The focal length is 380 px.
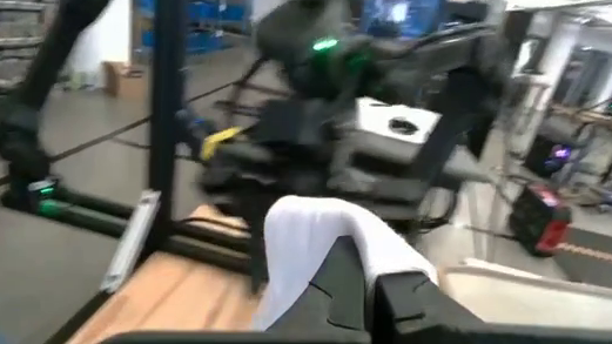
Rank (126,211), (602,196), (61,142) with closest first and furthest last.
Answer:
(126,211)
(61,142)
(602,196)

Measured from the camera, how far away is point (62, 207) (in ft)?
2.103

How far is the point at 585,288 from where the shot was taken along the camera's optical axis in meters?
0.398

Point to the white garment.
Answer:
(310, 236)

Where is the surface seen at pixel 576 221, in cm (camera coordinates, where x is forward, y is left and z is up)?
(339.3, -247.3, -45.3)

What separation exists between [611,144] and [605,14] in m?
1.658

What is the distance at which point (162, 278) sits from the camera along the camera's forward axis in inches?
21.95

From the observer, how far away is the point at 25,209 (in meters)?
0.625

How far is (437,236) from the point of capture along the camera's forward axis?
267.2 cm

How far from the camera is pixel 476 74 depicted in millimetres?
502

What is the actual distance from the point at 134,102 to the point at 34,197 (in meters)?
3.568

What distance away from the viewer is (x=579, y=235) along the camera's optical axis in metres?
3.116

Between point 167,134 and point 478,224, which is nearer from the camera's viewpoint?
point 167,134

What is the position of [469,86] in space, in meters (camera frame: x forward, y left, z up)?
(0.515, -0.221, 0.116)

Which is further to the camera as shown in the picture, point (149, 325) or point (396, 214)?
point (149, 325)

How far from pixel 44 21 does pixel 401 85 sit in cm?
422.4

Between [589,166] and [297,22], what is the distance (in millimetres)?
5092

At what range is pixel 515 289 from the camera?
0.387 meters
